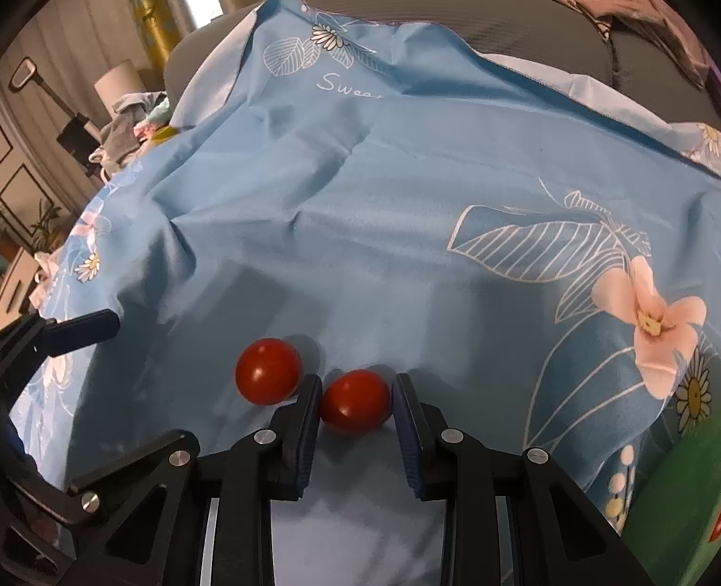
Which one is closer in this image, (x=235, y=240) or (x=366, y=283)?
(x=366, y=283)

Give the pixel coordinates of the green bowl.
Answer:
(676, 516)

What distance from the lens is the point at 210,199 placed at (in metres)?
0.19

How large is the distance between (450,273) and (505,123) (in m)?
0.22

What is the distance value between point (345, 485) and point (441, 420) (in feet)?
0.18

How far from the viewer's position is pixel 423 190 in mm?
161

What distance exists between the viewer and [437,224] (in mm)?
135

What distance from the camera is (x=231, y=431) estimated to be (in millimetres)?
123

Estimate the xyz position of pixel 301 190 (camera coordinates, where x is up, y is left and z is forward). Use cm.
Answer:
(6.2, 3.6, 16.6)

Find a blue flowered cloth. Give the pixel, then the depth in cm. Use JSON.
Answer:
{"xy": [404, 210], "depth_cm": 14.1}

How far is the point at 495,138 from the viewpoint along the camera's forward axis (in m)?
0.22

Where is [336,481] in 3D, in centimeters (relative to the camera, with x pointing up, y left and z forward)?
(-8.1, 1.0, 10.6)

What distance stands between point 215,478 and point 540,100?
44.3cm

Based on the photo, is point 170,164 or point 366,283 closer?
point 366,283

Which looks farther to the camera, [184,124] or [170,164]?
[184,124]

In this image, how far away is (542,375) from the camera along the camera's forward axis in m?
0.11

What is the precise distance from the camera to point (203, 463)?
64 millimetres

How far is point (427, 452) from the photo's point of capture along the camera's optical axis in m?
0.07

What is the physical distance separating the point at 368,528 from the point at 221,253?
0.18 meters
